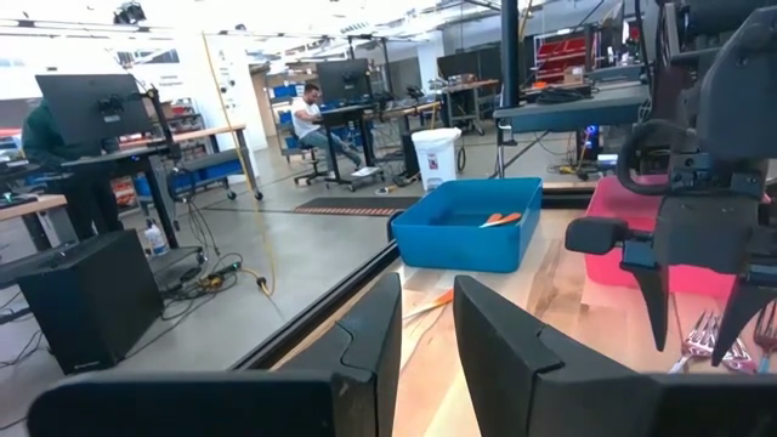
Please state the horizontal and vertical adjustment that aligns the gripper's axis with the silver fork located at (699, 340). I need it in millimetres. 263 mm to the right, 161 mm down
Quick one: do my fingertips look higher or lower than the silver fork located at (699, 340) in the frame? higher
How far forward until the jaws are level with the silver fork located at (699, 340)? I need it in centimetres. 19 cm
